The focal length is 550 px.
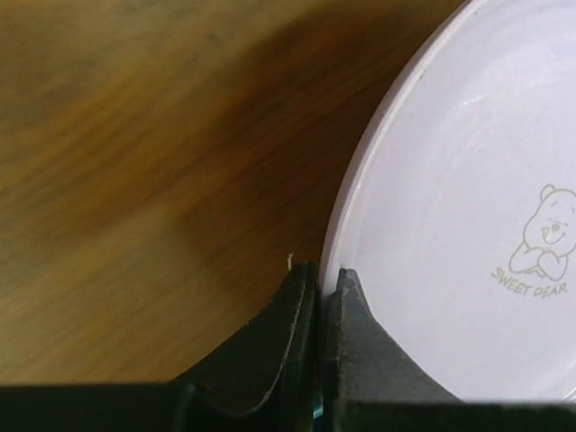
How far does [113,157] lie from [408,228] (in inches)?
4.06

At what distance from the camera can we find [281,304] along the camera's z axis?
0.11m

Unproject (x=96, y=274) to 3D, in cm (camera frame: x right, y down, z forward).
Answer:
(-6.6, 2.0, 20.3)

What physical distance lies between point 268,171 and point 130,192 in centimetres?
5.1

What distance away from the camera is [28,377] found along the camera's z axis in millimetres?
206

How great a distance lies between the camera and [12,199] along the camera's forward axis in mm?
184

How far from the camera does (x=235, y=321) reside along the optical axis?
0.762ft

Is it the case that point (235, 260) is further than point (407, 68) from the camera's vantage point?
Yes

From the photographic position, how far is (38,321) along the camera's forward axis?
0.660 ft

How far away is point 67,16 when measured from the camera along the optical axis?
0.566ft

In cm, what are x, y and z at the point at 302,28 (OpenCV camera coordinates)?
(0.6, -7.0, 20.2)

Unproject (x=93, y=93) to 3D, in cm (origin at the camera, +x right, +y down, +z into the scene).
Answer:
(-6.2, -3.9, 18.3)

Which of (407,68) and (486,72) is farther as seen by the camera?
(486,72)

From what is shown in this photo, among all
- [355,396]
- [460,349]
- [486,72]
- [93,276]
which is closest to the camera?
[355,396]

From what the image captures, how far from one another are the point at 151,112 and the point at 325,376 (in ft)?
0.44

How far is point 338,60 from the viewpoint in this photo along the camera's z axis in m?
0.21

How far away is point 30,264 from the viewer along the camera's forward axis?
194mm

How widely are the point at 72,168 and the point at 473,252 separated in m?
0.13

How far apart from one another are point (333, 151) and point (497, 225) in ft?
0.26

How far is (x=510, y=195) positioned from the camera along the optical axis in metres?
0.17

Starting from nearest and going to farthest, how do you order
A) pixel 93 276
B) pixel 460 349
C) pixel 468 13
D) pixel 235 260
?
pixel 468 13 → pixel 460 349 → pixel 93 276 → pixel 235 260

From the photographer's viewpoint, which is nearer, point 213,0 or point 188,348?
point 213,0

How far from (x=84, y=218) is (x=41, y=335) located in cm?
4.4
